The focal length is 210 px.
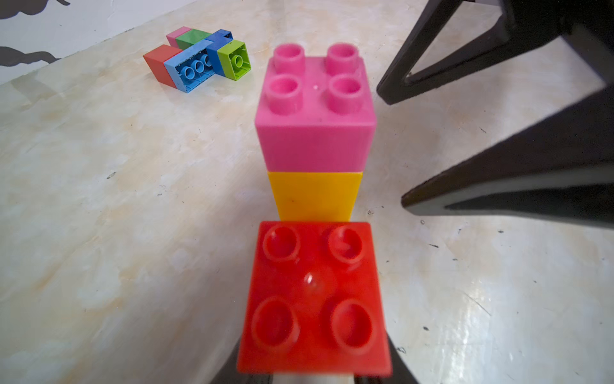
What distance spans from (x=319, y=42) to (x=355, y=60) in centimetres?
31.9

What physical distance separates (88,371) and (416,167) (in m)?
0.258

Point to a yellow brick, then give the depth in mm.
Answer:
[314,196], 82 mm

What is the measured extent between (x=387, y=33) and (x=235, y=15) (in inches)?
11.09

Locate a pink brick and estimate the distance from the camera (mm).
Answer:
(315, 109), 59 mm

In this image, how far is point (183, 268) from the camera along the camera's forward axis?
0.495 feet

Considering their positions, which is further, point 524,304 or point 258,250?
point 524,304

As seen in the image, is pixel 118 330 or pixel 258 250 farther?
pixel 118 330

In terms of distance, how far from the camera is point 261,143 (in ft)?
0.203

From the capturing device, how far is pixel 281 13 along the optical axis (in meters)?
0.406

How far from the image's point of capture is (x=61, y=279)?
14.9cm

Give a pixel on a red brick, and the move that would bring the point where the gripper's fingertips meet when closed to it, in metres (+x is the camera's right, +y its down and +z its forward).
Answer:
[314,300], offset (0.001, -0.022, -0.038)

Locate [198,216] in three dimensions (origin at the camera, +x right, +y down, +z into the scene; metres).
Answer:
(-0.090, 0.024, 0.173)

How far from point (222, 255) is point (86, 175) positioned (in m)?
0.163

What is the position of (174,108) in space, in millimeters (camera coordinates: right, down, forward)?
(-159, -84, 253)

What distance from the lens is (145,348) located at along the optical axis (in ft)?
0.414

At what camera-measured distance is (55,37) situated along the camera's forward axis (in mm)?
351

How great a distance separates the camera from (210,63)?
0.932ft

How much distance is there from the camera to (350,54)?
68 mm

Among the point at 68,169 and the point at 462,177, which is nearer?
the point at 462,177
